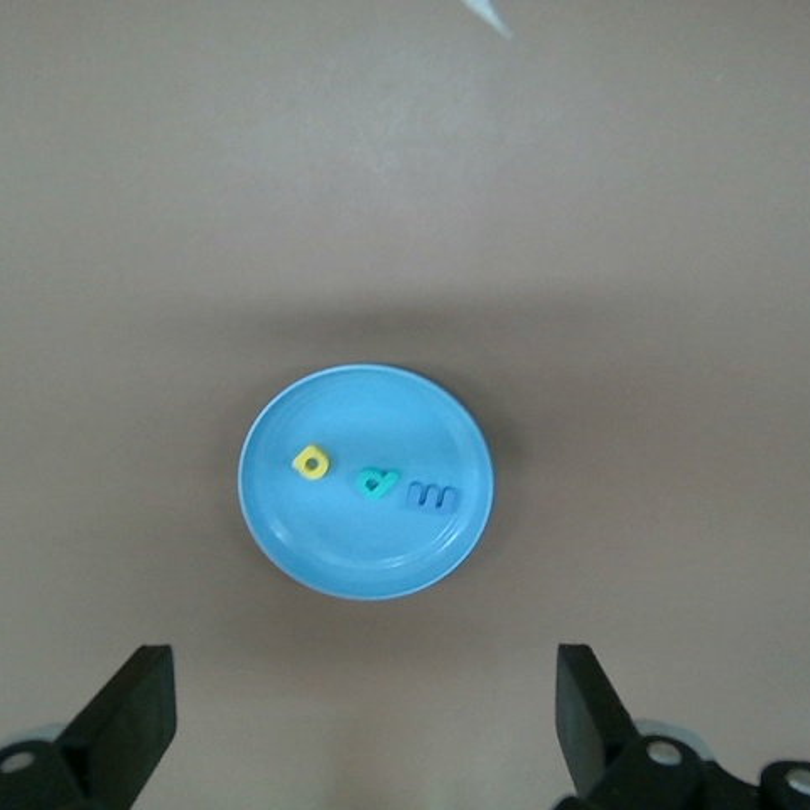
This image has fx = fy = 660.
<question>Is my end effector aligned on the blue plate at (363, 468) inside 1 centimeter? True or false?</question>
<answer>false</answer>
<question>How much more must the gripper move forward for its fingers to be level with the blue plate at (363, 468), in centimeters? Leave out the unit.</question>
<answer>36.0</answer>
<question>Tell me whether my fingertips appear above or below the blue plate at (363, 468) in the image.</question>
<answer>below</answer>
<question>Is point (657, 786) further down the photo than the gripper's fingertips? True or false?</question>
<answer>true</answer>
